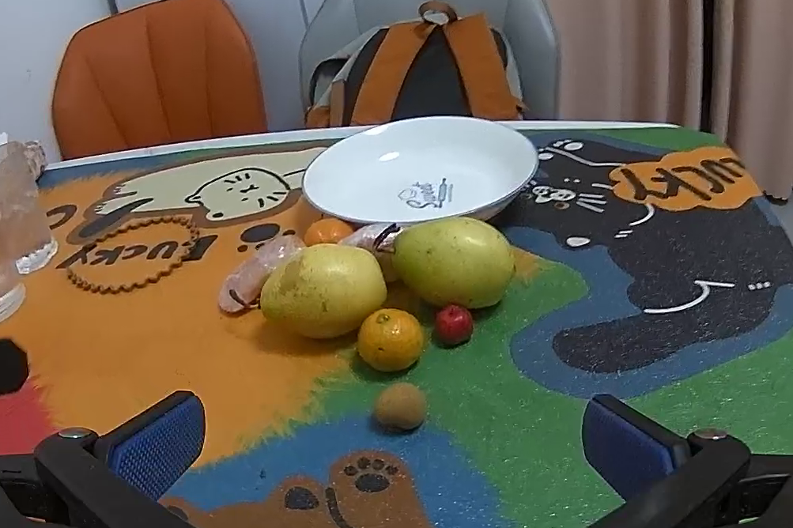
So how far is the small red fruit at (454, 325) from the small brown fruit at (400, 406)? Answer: About 7.2cm.
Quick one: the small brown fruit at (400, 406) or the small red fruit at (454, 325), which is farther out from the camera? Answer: The small red fruit.
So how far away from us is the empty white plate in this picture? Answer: About 55.0cm.
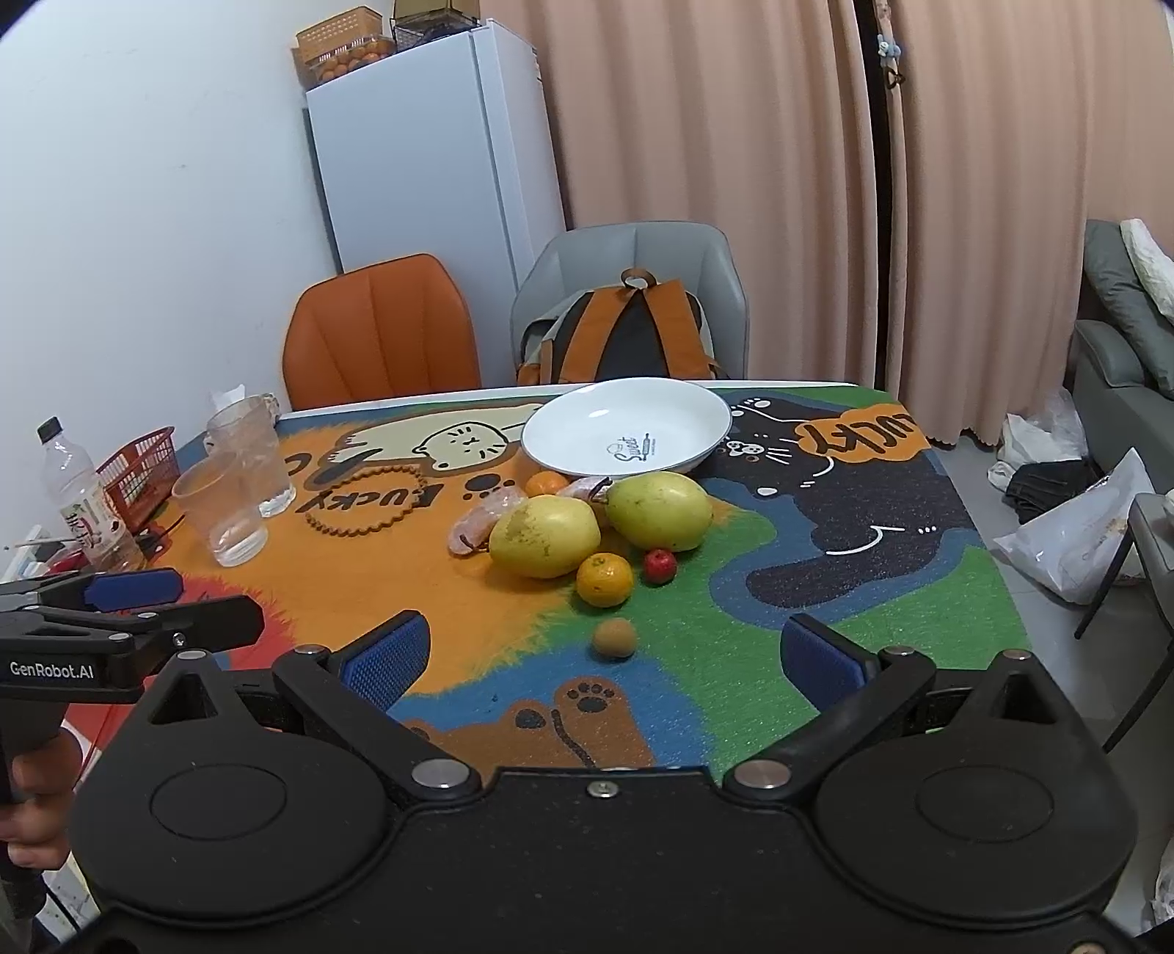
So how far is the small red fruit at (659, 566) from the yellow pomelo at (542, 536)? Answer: About 8.5cm.
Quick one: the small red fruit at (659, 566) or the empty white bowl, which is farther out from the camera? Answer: The empty white bowl.
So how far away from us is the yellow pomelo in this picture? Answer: About 38.1cm.
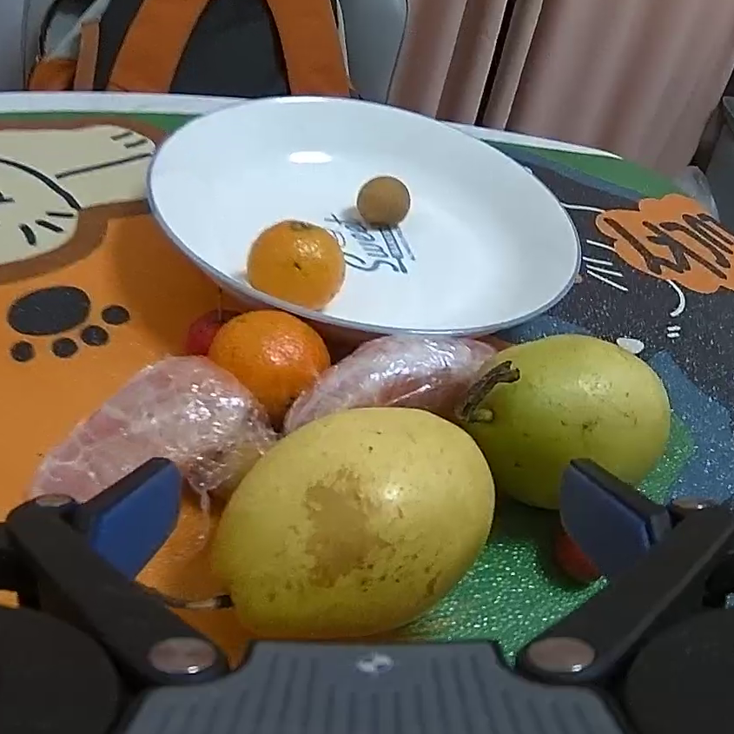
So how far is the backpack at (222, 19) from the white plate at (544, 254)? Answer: About 49.5cm.
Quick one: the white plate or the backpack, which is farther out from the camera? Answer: The backpack.
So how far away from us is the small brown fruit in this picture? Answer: About 32.4cm.
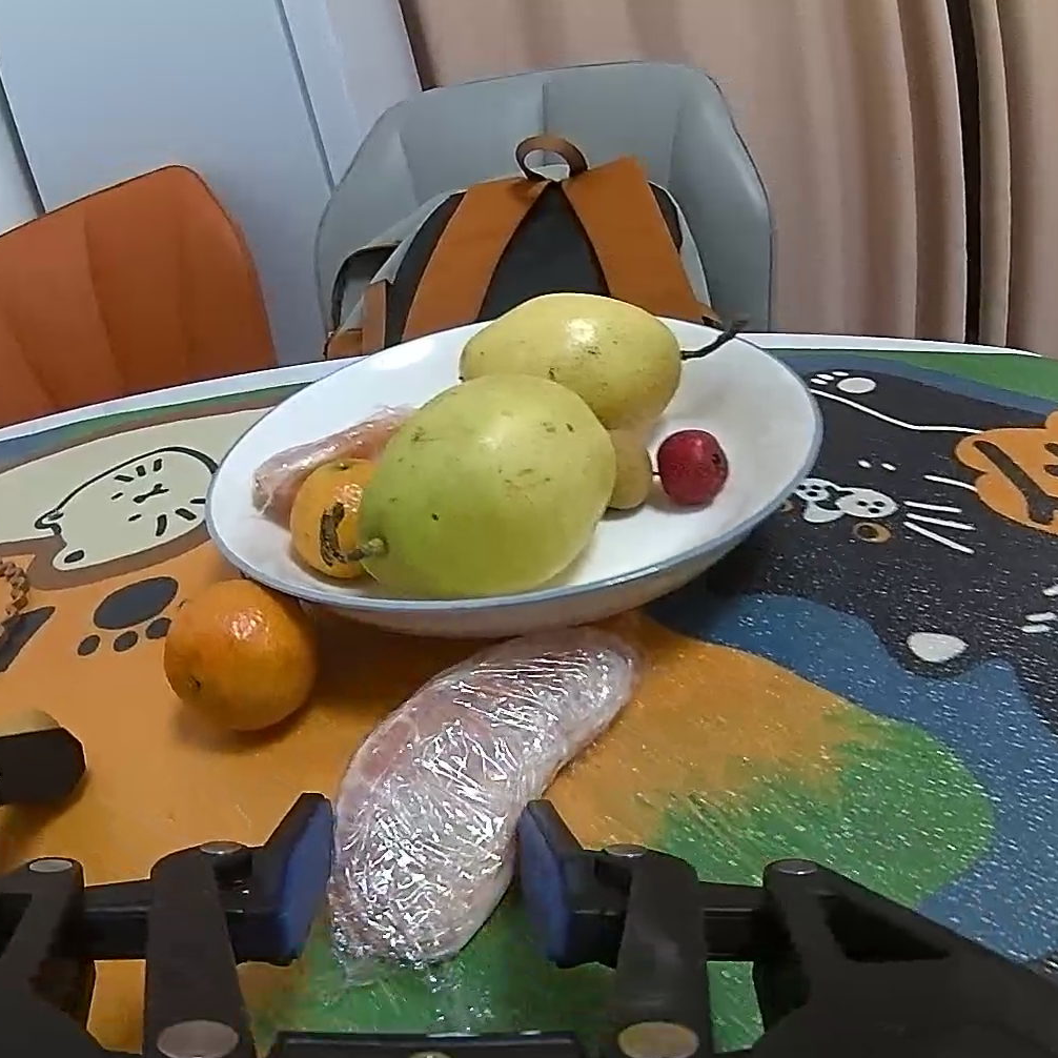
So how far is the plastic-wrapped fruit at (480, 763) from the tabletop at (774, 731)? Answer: About 8.1cm.
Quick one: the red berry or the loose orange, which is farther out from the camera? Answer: The red berry.
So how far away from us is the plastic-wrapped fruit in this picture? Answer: About 15.1cm.
